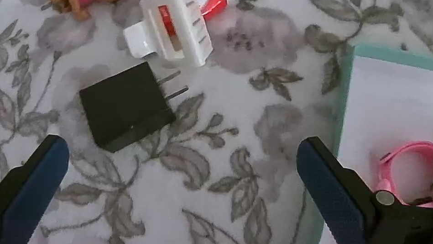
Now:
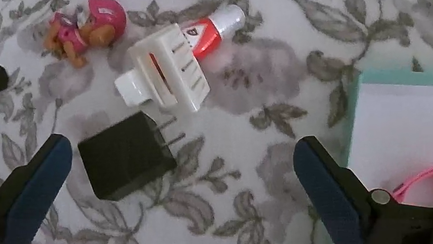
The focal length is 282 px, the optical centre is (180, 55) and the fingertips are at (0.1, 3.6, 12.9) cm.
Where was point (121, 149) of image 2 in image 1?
[120, 101]
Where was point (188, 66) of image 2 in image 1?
[197, 22]
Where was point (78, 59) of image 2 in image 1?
[82, 12]
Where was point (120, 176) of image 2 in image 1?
[117, 127]
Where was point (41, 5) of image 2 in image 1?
out of view
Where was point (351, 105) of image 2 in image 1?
[344, 78]
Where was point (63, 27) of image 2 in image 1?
out of view
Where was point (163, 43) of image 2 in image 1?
out of view
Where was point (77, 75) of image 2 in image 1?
[79, 28]
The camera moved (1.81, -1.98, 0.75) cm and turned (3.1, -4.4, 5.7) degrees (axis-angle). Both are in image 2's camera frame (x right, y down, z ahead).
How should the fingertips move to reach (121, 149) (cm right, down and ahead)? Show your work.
Match in image 1: (120, 101)
Lens distortion: too large to triangulate
Depth by eye ≈ 16.4 cm
Right of the camera ≈ -3.6 cm
Down from the camera ≈ 5.8 cm
Offset = (right, down, depth) - fingertips = (-3.6, 5.8, 16.4) - (0.1, 3.6, 12.9) = (-3.7, 2.2, 3.5) cm
Would closing now pinch that exact spot? no
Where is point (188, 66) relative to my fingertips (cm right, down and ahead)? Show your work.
Match in image 1: (197, 22)
Lens distortion: small
With the camera's turn undone = (197, 22) rotated by (-3.1, 4.4, -5.7) degrees = (216, 35)
Parallax in y = 35 - 66 = -31 px
Pixels from centre = 35 - 55 = -20 px
Depth = (focal length × move down - pixels from centre × move ahead) / parallax = (282 × (-1.98) - (-20) × 0.75) / (-31) = (-558.36 - (-15)) / (-31) = -543.36 / (-31) = 17.5 cm
Right of the camera = (x - centre x) × depth / focal length = (188 - 180) × 17.5 / 282 = 0.5 cm
Down from the camera = (y - centre y) × depth / focal length = (66 - 55) × 17.5 / 282 = 0.7 cm
Offset = (right, down, depth) - fingertips = (0.5, 0.7, 17.5) - (0.1, 3.6, 12.9) = (0.4, -2.9, 4.6) cm
Would closing now pinch that exact spot? no
